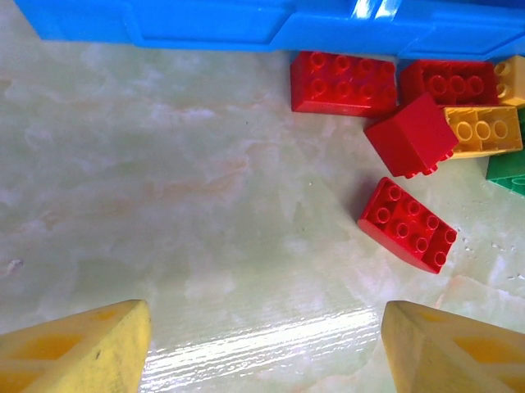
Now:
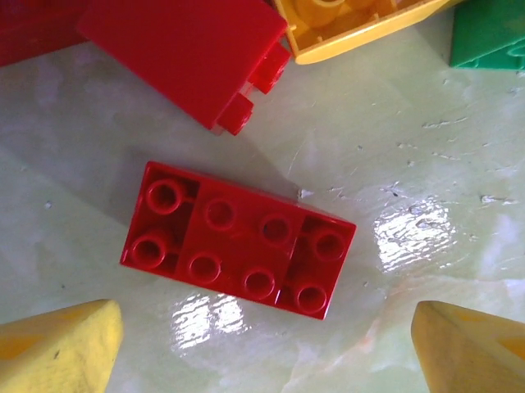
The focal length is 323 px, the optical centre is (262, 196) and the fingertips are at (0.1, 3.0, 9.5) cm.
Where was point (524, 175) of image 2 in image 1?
[509, 238]
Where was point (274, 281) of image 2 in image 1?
[427, 245]
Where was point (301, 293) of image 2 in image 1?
[436, 254]
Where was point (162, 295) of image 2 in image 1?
[349, 249]
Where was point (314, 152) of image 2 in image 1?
[430, 198]
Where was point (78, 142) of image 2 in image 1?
[334, 159]
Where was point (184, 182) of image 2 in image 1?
[401, 189]
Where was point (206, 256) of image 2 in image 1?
[405, 225]
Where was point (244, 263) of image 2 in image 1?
[417, 233]
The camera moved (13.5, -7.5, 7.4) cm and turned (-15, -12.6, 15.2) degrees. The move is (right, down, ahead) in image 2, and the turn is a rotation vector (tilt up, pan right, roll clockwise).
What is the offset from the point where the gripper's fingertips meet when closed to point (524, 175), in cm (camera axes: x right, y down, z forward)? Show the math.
In image 1: (509, 238)
Lens distortion: small
With the camera's turn undone = (509, 238) rotated by (15, 12.6, -15.2) degrees = (648, 57)
Shift in x = 648 - 524 = 124 px
Pixels from centre = 648 - 262 = 386 px
Depth = (focal length * move right - pixels from centre * move ahead) / shift = (323 * 13.5 - 386 * 7.4) / 124 = (4360.5 - 2856.4) / 124 = 1504.1 / 124 = 12.1 cm
Right of the camera = (x - centre x) * depth / focal length = (524 - 262) * 12.1 / 323 = 9.8 cm
Down from the camera = (y - centre y) * depth / focal length = (175 - 196) * 12.1 / 323 = -0.8 cm
Offset = (right, down, depth) - fingertips = (9.8, -0.8, 12.1) - (0.1, 3.0, 9.5) = (9.7, -3.8, 2.6) cm
Would closing now pinch that exact spot? no
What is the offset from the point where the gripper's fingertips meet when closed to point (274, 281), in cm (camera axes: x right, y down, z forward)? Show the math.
In image 1: (427, 245)
Lens distortion: small
With the camera's turn undone = (427, 245) rotated by (15, 12.6, -15.2) degrees = (529, 98)
Shift in x = 529 - 274 = 255 px
Pixels from centre = 529 - 262 = 267 px
Depth = (focal length * move right - pixels from centre * move ahead) / shift = (323 * 13.5 - 267 * 7.4) / 255 = (4360.5 - 1975.8) / 255 = 2384.7 / 255 = 9.4 cm
Right of the camera = (x - centre x) * depth / focal length = (274 - 262) * 9.4 / 323 = 0.3 cm
Down from the camera = (y - centre y) * depth / focal length = (281 - 196) * 9.4 / 323 = 2.5 cm
Offset = (right, down, depth) - fingertips = (0.3, 2.5, 9.4) - (0.1, 3.0, 9.5) = (0.2, -0.5, -0.1) cm
Would closing now pinch that exact spot? yes
